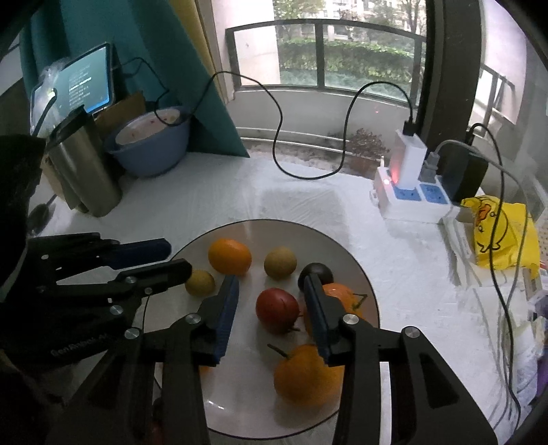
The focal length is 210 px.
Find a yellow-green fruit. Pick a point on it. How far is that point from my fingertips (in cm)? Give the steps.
Where the fingertips would meet: at (272, 282), depth: about 12.9 cm
Yellow-green fruit: at (280, 263), depth: about 16.4 cm
Forward = object depth - fingertip depth = 16.4 - 12.9 = 3.5 cm
Right of the fingertips: about 0.6 cm
Down from the fingertips: about -0.5 cm
Distance = sqrt(forward^2 + right^2 + down^2) = sqrt(3.5^2 + 0.6^2 + (-0.5)^2) = 3.6 cm
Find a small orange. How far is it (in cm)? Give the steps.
Pixel: (229, 257)
Edges: (208, 255), (251, 258)
Span in the image = sqrt((251 - 208)^2 + (258 - 255)^2) = 43 px
Real span: about 3.6 cm
Distance = focal length * real span / span in the image = 210 * 3.6 / 43 = 17.6 cm
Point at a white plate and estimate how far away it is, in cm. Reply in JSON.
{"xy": [242, 404], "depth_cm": 10.7}
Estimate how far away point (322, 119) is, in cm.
151.2
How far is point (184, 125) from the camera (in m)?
0.274
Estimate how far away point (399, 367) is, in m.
0.052
